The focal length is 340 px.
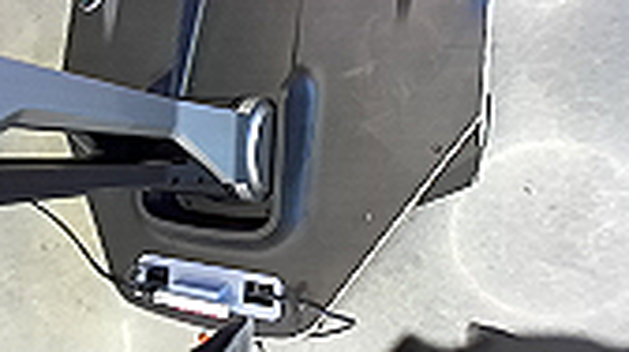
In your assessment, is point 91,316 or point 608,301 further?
point 91,316

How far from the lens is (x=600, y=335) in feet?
1.966

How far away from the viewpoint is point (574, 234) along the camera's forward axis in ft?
1.992

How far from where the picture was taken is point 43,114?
0.197 meters

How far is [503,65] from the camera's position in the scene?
2.036 ft

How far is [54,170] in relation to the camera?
0.225 metres

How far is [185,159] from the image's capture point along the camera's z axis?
0.320 m

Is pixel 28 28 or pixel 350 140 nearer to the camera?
pixel 350 140

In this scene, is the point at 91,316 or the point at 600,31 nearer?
the point at 600,31

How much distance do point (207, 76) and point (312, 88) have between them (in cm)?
18.6

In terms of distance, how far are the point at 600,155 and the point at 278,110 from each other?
581 millimetres

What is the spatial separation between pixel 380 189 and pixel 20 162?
314mm

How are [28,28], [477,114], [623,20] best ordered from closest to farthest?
[477,114] → [623,20] → [28,28]

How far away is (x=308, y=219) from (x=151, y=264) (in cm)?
24.6

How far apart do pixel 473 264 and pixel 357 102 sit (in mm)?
442

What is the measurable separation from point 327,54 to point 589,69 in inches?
19.37

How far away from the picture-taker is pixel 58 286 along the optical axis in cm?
102.6

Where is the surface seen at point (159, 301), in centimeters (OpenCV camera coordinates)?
(-20.3, 16.6, 44.4)

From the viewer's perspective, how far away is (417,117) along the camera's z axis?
0.385m

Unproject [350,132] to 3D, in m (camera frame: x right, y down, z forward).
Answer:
(0.043, -0.051, 0.402)

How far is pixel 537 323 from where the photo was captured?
24.58 inches

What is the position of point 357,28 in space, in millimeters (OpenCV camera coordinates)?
(54, -181, 413)

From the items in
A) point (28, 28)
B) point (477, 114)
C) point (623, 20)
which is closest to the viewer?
point (477, 114)
